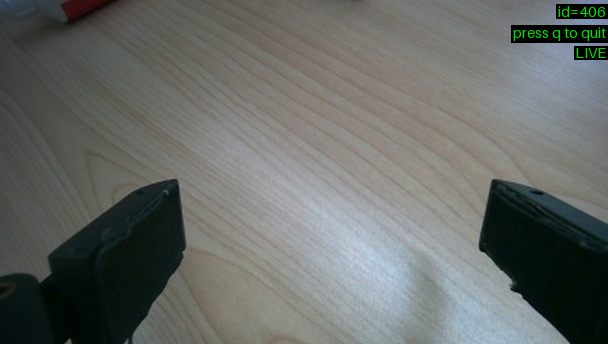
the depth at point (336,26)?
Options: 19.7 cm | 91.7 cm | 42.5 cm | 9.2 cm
19.7 cm
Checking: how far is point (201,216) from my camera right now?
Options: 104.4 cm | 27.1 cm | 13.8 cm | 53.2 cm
13.8 cm
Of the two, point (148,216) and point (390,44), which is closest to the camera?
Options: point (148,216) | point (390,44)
point (148,216)
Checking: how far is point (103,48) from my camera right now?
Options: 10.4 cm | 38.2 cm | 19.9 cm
19.9 cm
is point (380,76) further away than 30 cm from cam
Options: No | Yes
No
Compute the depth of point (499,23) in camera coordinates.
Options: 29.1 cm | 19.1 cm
19.1 cm
